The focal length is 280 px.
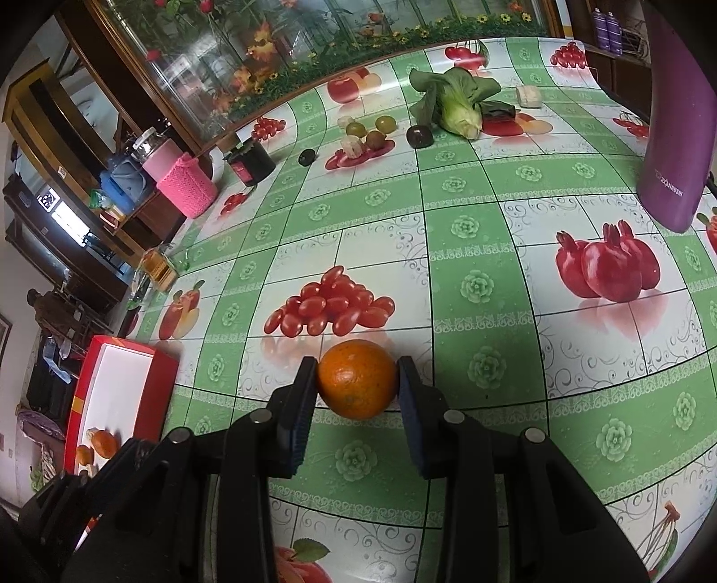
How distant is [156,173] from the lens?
329 mm

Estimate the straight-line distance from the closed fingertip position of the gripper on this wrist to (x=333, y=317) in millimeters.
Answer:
53

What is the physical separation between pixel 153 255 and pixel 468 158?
1.417ft

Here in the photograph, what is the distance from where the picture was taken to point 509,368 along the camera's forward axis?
11.7 centimetres

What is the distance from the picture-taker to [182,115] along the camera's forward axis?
947 mm

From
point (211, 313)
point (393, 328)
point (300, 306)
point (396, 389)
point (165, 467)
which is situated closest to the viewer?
point (165, 467)

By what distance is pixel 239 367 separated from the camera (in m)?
0.184

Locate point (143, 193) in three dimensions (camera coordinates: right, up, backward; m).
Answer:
(-1.183, 0.570, -1.122)

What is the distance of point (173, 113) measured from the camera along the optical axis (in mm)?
903

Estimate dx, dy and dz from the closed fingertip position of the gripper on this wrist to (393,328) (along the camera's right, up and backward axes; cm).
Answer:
(2.0, 1.8, -2.6)

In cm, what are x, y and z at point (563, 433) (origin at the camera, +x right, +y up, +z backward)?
(9.6, -6.4, -8.8)

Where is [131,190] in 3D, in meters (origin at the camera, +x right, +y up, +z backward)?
(-1.245, 0.586, -1.072)

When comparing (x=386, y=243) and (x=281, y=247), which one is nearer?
(x=386, y=243)

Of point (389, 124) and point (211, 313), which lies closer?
point (211, 313)

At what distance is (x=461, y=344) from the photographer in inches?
5.28

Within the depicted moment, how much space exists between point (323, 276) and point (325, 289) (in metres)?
0.012

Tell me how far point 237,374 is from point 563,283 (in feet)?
0.728

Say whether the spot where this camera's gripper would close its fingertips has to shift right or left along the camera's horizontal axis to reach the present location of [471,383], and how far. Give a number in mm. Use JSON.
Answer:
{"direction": "right", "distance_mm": 55}

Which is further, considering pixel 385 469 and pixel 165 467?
pixel 385 469

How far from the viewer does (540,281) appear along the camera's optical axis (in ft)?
0.433

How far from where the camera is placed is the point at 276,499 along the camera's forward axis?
0.394ft

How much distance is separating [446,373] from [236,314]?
0.171 metres

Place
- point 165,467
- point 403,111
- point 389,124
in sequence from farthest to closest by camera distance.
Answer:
point 403,111
point 389,124
point 165,467

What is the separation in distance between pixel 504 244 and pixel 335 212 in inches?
5.76

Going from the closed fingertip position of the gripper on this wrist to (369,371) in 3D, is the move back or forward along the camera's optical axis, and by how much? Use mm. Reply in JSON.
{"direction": "back", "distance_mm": 23}

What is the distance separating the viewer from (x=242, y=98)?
93.3cm

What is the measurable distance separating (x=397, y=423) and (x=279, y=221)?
223 millimetres
